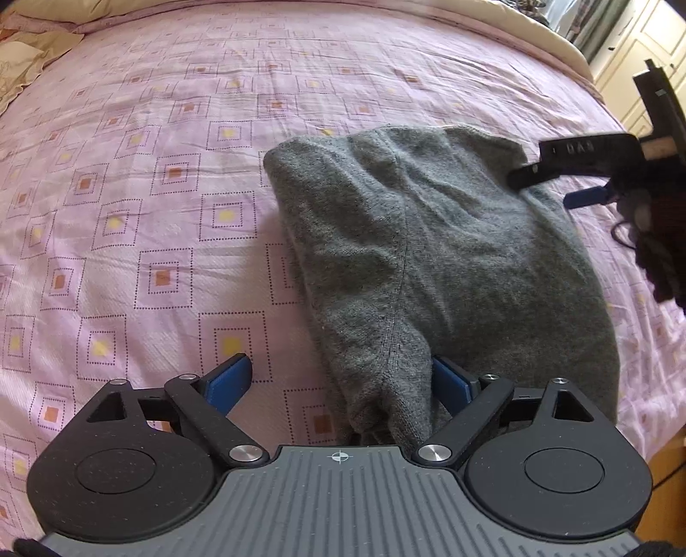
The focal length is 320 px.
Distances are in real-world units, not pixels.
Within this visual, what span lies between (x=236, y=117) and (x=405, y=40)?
0.35m

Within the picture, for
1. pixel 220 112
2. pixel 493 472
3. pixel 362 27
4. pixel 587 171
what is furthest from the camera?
pixel 362 27

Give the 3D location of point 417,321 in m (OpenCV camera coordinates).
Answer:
(0.035, 0.016, 0.138)

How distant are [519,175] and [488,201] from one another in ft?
0.18

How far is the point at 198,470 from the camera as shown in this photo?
0.05 metres

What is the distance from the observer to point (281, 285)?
178 millimetres

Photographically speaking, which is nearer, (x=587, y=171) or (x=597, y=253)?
(x=587, y=171)

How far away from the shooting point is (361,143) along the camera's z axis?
192 mm

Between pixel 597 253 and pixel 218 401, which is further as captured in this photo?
pixel 597 253

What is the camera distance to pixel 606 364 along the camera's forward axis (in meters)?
0.14

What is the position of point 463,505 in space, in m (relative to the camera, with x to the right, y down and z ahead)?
(0.023, 0.040, 0.045)

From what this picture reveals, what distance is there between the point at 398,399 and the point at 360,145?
6.05 inches

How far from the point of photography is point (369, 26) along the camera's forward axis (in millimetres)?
404

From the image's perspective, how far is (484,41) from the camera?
1.712 feet

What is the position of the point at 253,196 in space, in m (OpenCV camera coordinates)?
(-0.057, -0.060, 0.202)

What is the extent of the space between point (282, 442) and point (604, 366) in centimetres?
19.7

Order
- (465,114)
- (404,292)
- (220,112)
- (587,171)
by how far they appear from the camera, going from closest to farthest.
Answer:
1. (404,292)
2. (587,171)
3. (220,112)
4. (465,114)

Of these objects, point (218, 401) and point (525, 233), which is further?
point (525, 233)

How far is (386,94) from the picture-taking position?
289mm

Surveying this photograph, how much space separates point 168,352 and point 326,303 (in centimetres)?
9.1

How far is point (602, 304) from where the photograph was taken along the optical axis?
0.16 meters

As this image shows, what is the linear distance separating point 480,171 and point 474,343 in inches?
5.59

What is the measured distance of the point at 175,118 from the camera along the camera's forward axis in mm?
229
